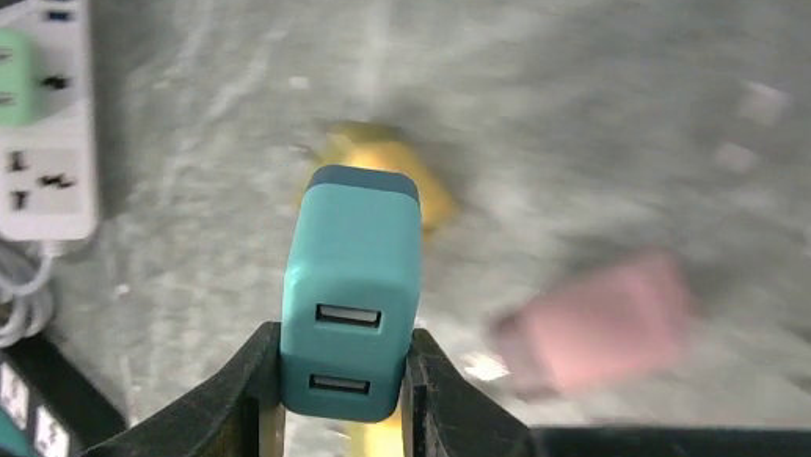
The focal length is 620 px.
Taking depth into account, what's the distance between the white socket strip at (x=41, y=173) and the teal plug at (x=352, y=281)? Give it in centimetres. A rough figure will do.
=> ~26 cm
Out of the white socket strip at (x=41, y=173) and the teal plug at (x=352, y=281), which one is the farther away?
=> The white socket strip
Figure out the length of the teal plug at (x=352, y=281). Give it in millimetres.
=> ~55 mm
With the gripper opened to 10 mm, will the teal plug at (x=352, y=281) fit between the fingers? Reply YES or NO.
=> NO
